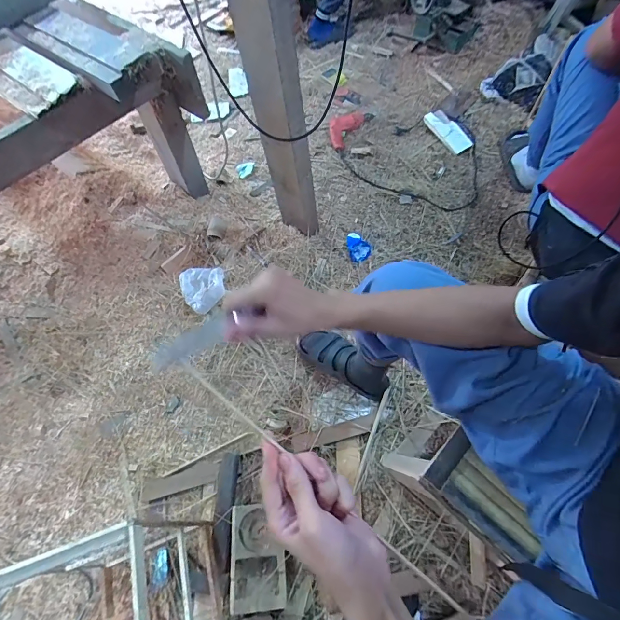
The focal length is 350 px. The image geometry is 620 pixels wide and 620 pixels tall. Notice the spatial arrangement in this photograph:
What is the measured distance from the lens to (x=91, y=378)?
1001 mm

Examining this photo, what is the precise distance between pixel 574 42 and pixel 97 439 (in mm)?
1501

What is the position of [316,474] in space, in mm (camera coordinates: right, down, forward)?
(6, 143, 306)

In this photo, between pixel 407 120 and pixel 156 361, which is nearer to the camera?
pixel 156 361

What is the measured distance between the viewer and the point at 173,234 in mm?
1207

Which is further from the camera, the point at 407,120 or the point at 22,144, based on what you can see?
the point at 407,120

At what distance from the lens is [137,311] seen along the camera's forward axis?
1112 mm

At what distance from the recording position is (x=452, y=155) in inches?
52.56

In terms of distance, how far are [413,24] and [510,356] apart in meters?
1.68

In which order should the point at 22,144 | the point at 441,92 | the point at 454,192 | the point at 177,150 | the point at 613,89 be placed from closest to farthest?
1. the point at 613,89
2. the point at 22,144
3. the point at 177,150
4. the point at 454,192
5. the point at 441,92

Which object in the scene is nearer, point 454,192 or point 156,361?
point 156,361

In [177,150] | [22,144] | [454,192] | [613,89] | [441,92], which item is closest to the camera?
[613,89]

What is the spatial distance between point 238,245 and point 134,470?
0.72 meters

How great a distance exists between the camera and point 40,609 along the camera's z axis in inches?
30.36

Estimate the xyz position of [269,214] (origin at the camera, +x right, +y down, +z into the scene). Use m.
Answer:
(-0.143, -0.343, 1.262)

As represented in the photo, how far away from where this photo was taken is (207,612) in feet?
2.33

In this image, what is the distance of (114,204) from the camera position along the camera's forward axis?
48.32 inches

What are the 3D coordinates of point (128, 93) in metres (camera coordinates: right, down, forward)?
(-0.400, -0.479, 0.777)

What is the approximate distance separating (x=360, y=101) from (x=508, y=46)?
2.060 feet

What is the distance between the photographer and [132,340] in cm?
105.7

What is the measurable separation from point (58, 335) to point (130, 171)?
0.70 metres

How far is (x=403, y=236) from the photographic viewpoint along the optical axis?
119.1 cm

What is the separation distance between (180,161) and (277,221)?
0.37 m
